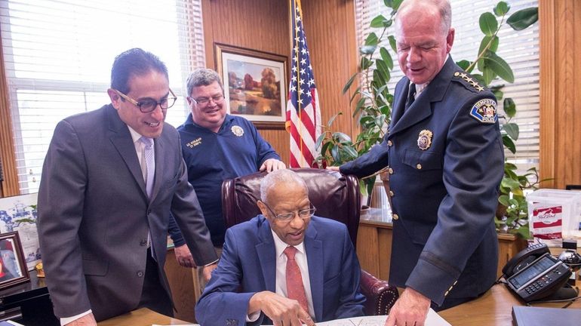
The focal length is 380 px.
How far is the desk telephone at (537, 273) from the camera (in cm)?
118.2
